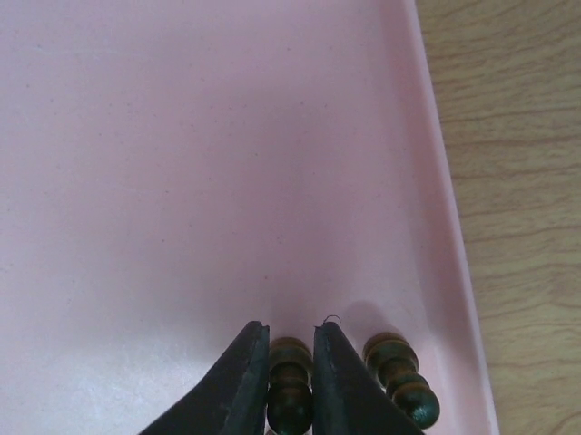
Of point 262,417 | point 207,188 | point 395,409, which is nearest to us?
point 395,409

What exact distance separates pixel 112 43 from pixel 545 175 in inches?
5.16

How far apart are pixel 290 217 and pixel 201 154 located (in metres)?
0.031

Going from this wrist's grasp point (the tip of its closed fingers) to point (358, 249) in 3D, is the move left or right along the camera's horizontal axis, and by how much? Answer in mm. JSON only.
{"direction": "right", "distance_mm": 19}

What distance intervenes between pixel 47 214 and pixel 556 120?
0.497 ft

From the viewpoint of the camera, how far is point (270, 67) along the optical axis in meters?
0.098

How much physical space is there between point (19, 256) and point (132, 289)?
3.3cm

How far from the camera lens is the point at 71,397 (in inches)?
4.24

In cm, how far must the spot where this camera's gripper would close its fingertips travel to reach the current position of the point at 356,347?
2.5

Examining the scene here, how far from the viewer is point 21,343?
0.105 m

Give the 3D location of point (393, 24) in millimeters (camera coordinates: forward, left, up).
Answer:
(98, -28, 54)

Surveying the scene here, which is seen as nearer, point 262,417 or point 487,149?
point 262,417

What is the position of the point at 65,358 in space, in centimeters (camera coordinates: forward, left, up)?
(10.6, 6.8, -4.3)

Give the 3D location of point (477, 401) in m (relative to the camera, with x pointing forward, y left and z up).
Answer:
(0.106, -0.057, -0.056)

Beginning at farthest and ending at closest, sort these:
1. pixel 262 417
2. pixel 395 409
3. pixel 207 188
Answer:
pixel 207 188, pixel 262 417, pixel 395 409

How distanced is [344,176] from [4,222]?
0.320 feet

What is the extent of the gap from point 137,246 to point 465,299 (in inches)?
3.92

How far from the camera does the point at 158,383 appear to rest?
108 millimetres

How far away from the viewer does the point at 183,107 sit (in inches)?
3.86

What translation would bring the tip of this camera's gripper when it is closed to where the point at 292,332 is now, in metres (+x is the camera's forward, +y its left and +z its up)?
(0.013, 0.001, -0.001)

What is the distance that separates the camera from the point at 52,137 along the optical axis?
97mm

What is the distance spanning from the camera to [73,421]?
4.29 inches

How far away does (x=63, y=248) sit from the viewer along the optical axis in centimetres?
10.2

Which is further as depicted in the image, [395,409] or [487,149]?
[487,149]

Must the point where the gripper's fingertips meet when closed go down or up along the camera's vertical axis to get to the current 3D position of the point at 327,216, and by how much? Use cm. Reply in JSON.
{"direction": "up", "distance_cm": 3.4}

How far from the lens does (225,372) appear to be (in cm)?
6.3

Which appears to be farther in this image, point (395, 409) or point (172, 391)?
point (172, 391)
